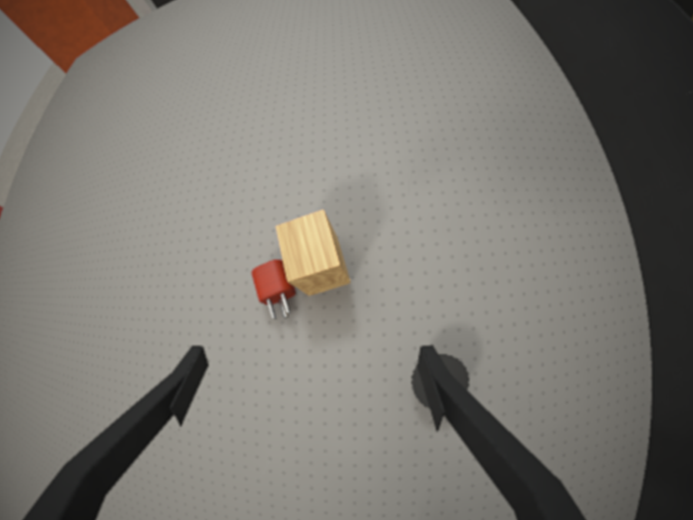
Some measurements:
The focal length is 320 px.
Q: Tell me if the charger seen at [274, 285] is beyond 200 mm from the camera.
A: Yes.
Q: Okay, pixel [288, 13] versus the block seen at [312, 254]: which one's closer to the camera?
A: block seen at [312, 254]
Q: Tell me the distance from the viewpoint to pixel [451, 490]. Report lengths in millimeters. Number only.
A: 196
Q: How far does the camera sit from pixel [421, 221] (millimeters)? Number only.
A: 265
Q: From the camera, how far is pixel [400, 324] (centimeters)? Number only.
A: 24.3
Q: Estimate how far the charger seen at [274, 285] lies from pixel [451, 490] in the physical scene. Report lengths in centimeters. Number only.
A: 22.2
